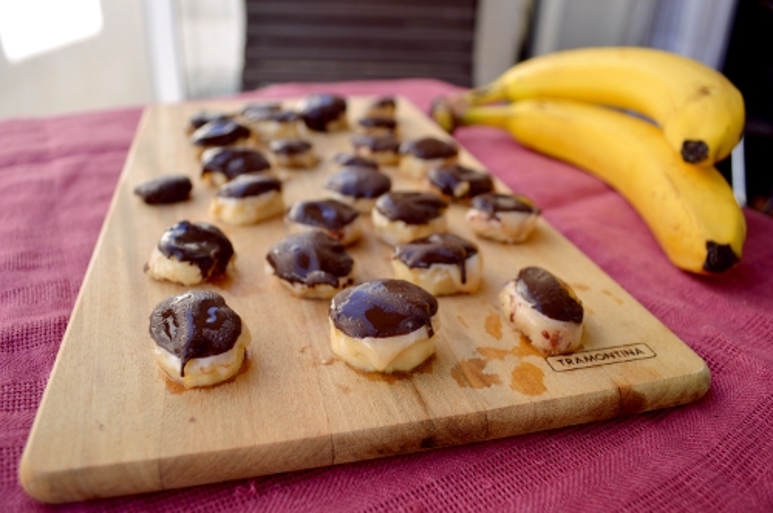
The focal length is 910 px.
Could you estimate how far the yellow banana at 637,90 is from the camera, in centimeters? The yellow banana at 637,90 sits about 49.0 cm away.
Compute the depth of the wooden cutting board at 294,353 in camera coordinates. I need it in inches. It's 13.4 in away.
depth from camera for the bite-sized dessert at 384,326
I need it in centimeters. Depth: 32.4 cm.
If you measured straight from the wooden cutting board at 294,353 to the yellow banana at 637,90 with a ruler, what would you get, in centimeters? About 25.8 cm, straight-line.
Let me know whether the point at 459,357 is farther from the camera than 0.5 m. no
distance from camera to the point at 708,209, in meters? About 0.405 m from the camera.
